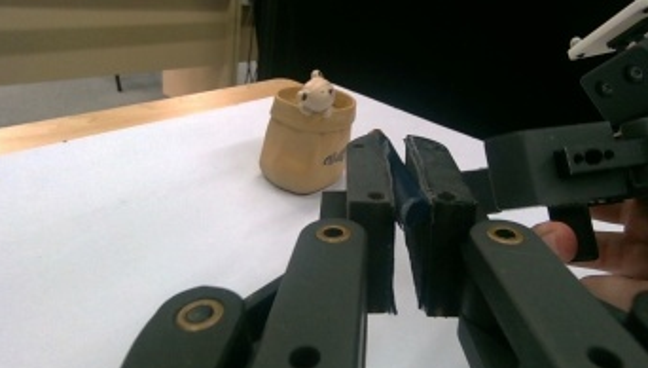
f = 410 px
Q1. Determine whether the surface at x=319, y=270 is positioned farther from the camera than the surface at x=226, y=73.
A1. No

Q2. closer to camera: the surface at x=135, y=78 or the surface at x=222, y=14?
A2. surface at x=222, y=14

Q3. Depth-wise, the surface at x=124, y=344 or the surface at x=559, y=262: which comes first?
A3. surface at x=559, y=262

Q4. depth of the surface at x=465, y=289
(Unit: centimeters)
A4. 8.1

